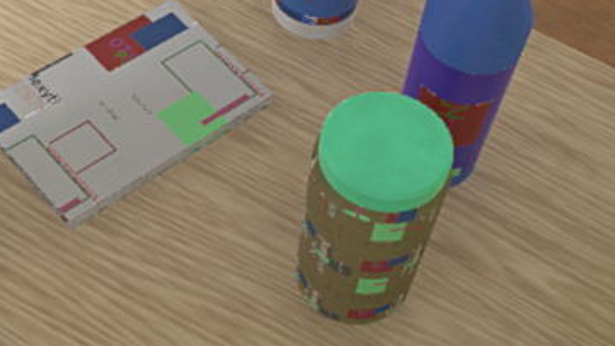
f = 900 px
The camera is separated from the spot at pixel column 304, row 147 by 656 mm.
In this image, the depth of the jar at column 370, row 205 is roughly 465 mm.
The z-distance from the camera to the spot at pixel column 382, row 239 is 485 mm.
